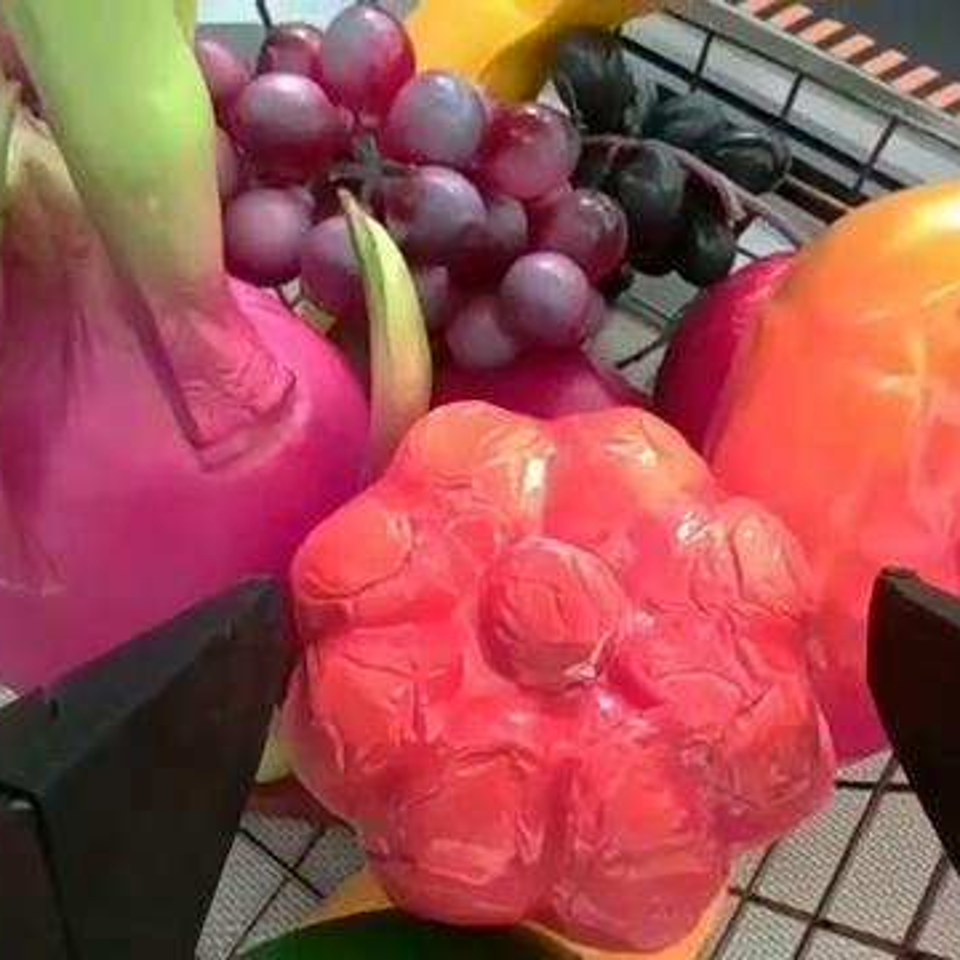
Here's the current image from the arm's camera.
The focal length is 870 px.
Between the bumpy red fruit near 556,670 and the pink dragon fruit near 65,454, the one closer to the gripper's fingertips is the bumpy red fruit.
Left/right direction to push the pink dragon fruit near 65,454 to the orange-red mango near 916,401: right.
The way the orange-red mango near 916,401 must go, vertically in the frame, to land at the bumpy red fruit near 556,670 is down.
